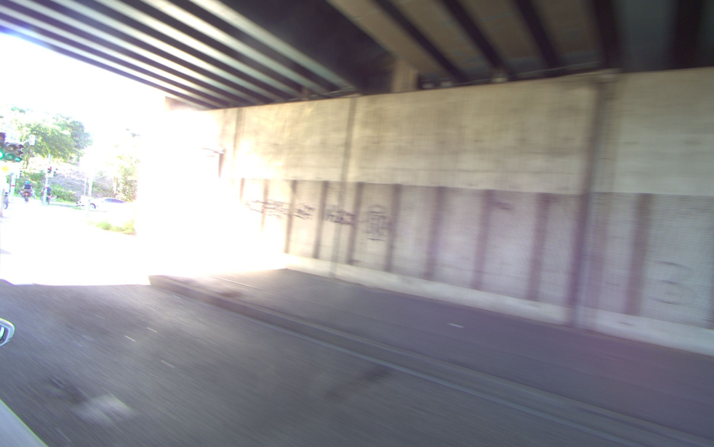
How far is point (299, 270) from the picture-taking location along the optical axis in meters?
10.0

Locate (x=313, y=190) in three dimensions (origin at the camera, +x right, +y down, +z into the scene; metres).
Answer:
(-1.22, -1.13, 9.95)

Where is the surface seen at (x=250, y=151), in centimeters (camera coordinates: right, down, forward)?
(-331, -243, 1126)

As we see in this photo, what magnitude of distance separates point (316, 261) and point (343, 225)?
1.21 metres

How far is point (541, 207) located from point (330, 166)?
5161 mm

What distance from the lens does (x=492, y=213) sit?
24.8ft

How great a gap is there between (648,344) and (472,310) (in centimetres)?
287

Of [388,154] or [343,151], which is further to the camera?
[343,151]

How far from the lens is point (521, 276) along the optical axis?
23.6 ft

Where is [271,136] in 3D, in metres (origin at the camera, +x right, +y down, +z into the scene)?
(-2.57, -2.77, 10.85)

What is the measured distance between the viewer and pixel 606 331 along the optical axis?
645 centimetres

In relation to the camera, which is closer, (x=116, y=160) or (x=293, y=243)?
(x=293, y=243)

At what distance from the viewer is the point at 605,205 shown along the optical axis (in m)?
6.56

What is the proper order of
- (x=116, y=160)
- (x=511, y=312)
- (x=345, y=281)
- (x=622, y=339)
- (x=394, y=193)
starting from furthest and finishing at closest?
(x=116, y=160), (x=345, y=281), (x=394, y=193), (x=511, y=312), (x=622, y=339)

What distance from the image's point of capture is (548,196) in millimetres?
7002

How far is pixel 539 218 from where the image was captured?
23.2ft

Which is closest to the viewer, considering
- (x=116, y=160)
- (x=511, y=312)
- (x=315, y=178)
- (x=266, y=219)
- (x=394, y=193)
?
(x=511, y=312)

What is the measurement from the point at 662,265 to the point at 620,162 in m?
1.81

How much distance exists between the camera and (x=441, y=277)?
8.01 metres

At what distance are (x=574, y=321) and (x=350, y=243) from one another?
5077mm

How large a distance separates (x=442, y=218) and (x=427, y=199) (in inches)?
20.9

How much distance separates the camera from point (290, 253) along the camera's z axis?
403 inches

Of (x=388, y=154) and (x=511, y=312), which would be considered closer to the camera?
(x=511, y=312)
